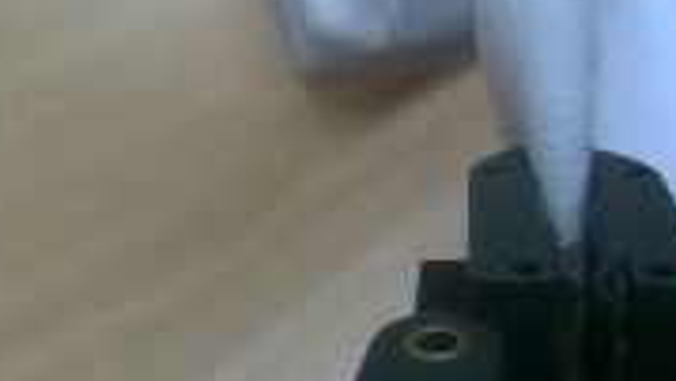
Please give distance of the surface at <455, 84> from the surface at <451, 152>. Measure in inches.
0.7 in
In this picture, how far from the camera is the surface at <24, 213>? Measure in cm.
17.6 cm
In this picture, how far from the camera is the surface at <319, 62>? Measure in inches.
7.4 in
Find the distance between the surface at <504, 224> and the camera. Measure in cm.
9.1 cm
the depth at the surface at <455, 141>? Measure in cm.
17.6 cm
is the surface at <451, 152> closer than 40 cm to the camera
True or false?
True
